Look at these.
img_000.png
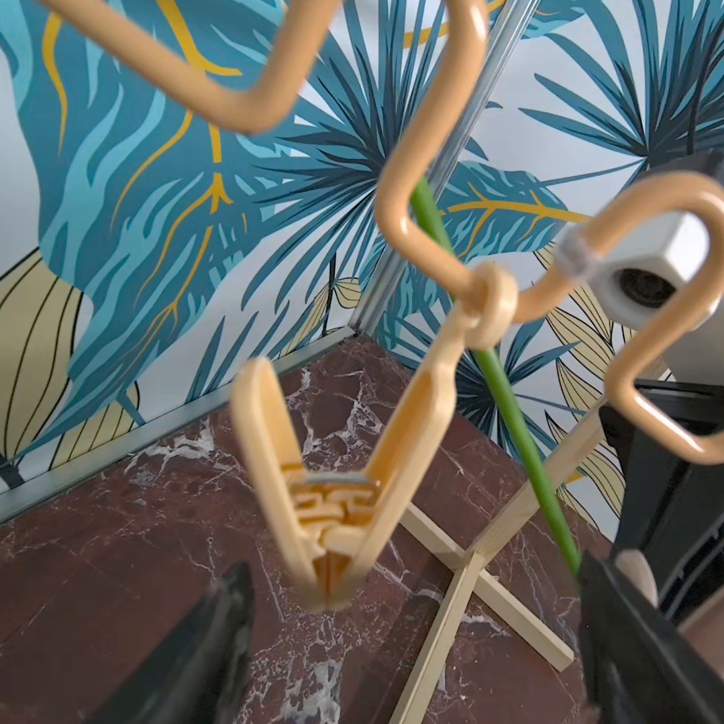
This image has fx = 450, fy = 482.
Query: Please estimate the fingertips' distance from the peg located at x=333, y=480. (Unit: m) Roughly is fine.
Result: Around 0.03 m
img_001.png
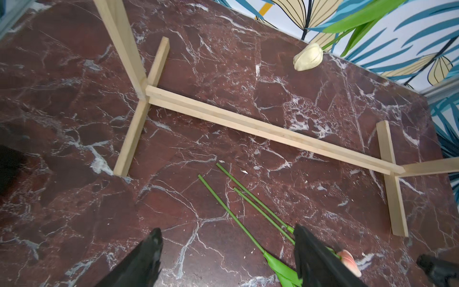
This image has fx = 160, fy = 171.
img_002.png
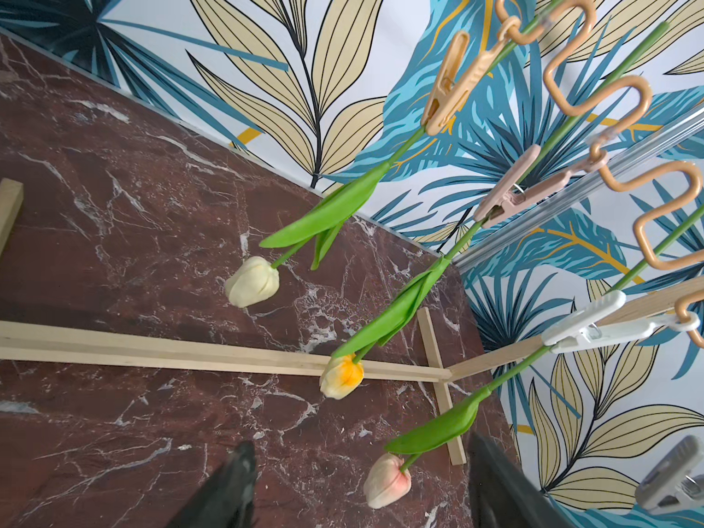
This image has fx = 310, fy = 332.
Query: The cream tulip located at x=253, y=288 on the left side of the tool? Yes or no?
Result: Yes
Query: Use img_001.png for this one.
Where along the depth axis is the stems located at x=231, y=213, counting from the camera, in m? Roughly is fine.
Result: Around 0.29 m
